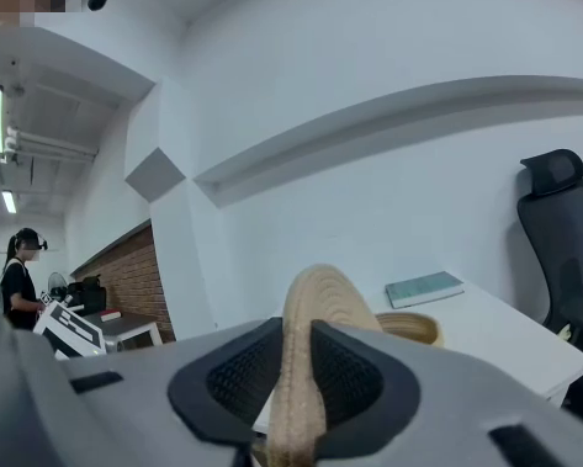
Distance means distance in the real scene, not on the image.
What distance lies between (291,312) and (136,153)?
122.7cm

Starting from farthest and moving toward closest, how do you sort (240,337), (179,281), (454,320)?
(179,281) > (454,320) > (240,337)

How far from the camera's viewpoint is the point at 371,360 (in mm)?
61

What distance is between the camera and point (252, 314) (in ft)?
3.131

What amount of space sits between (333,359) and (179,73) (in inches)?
65.09

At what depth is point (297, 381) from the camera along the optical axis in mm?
92

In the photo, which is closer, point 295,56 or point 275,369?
point 275,369

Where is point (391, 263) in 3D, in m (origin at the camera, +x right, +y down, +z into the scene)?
(0.405, 0.122, 0.696)

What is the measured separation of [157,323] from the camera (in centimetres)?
137.8

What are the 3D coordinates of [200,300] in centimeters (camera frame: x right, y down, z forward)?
(-44.7, 32.7, 83.7)

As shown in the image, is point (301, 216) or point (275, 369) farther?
point (301, 216)

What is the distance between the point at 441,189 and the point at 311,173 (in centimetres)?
55.9

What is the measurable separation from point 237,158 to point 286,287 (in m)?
0.651

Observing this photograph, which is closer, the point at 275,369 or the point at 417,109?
the point at 275,369

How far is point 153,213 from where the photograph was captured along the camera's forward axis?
0.990 meters

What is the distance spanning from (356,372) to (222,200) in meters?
1.054

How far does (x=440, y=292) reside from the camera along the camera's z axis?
490 mm

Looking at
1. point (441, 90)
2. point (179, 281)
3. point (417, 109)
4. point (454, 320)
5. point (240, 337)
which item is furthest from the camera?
point (179, 281)

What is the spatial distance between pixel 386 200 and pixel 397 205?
0.161 feet

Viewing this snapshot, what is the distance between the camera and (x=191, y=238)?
84.6 centimetres

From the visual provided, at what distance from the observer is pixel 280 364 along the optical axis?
0.098 meters

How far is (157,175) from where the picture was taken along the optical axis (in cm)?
85.2

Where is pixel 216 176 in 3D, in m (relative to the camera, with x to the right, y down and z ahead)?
(-0.404, -0.303, 0.937)
